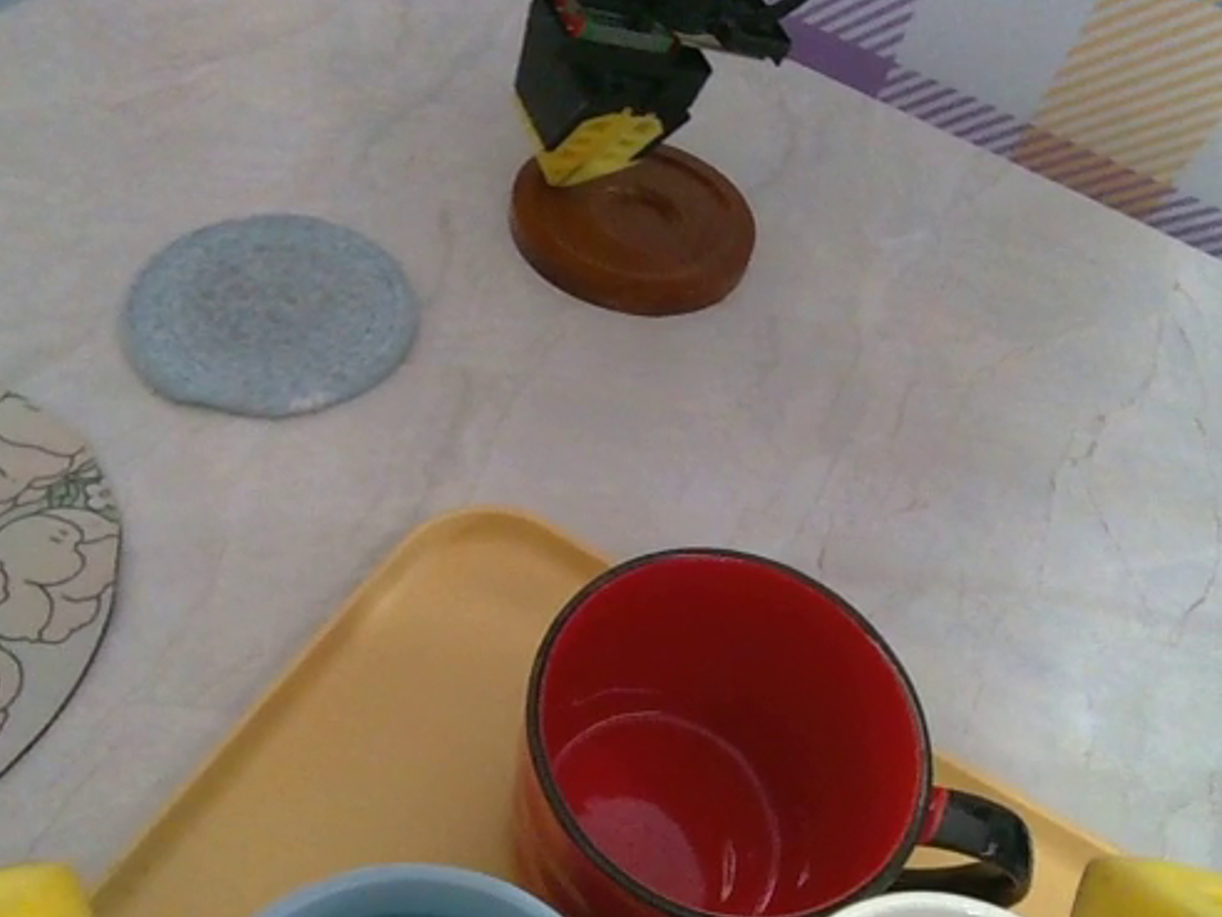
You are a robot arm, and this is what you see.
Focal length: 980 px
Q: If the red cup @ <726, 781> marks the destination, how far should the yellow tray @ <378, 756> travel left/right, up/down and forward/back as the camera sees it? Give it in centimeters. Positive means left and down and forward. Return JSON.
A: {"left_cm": -10.0, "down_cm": 0.8, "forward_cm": 0.3}
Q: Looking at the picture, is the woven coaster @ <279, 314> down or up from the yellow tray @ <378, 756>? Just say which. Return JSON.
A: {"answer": "up"}
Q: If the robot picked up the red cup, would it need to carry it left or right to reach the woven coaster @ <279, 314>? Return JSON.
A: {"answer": "left"}
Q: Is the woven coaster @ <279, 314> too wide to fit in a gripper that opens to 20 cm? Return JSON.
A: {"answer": false}
